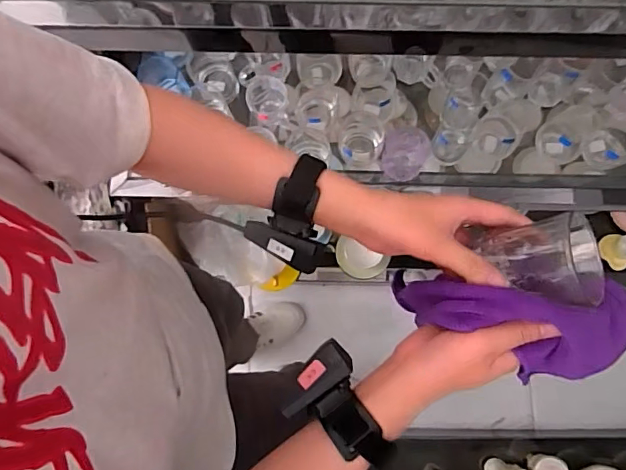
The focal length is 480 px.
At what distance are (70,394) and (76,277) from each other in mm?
71

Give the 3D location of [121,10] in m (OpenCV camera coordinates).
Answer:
(-0.241, -0.283, 0.613)

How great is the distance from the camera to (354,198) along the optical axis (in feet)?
1.247

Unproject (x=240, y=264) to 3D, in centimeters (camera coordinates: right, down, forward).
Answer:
(-17.5, 7.2, 116.6)

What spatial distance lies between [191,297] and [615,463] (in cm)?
118.5

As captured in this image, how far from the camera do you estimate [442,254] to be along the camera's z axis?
0.357 metres

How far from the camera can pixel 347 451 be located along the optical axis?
0.357 metres

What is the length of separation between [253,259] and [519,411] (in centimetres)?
83.0

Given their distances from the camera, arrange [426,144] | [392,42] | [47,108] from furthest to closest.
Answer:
[426,144] > [392,42] > [47,108]

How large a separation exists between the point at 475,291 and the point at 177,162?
0.254 metres

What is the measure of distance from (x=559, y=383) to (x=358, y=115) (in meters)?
1.185

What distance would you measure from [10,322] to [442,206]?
0.293 m

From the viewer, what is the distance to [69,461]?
26.0 cm

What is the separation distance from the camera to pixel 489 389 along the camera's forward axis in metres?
1.324

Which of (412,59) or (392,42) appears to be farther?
(412,59)

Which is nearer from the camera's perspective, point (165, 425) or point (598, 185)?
point (165, 425)

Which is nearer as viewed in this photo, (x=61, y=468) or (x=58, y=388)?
(x=61, y=468)

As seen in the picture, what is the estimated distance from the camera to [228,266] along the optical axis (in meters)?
1.179

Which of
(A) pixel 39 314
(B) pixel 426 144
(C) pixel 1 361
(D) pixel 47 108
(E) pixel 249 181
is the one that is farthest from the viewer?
(B) pixel 426 144

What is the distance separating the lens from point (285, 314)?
1.300m

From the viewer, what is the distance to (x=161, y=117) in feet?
1.251

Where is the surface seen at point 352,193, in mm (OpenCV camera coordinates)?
(32, -33, 381)

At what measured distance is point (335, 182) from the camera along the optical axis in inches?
15.16
